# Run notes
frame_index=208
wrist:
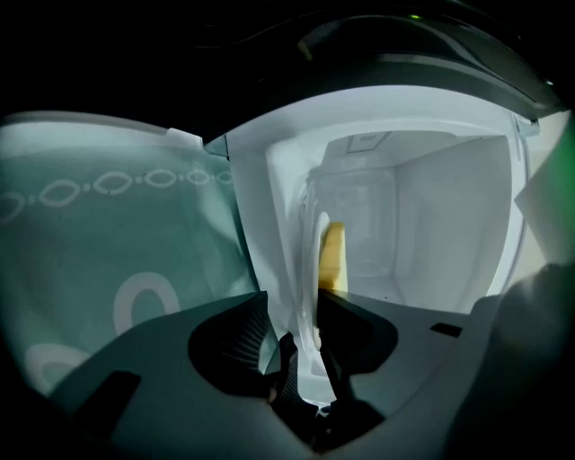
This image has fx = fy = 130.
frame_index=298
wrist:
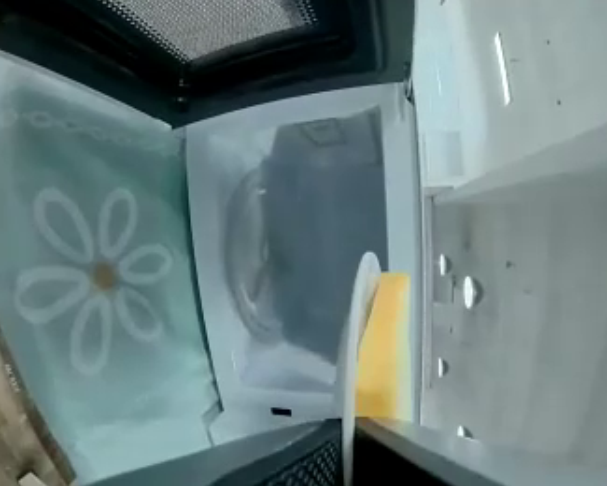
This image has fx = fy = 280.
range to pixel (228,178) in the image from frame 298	315 mm
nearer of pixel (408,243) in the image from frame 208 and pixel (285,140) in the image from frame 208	Pixel (285,140) in the image from frame 208
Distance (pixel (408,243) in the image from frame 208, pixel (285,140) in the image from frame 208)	290 mm
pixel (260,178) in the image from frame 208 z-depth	82 mm
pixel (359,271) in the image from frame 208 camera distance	314 mm
